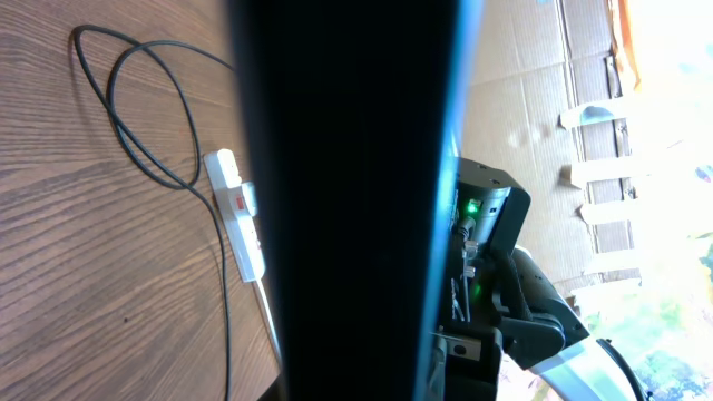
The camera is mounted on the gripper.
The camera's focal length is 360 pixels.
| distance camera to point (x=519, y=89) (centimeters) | 88.1 |
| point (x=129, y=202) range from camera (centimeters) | 35.3 |
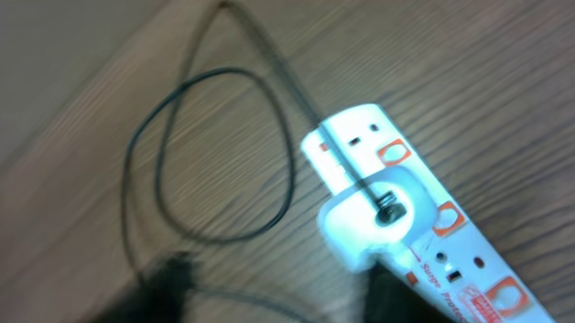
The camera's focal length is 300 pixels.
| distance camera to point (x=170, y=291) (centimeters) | 7.3 |
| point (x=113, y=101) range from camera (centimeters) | 37.2 |
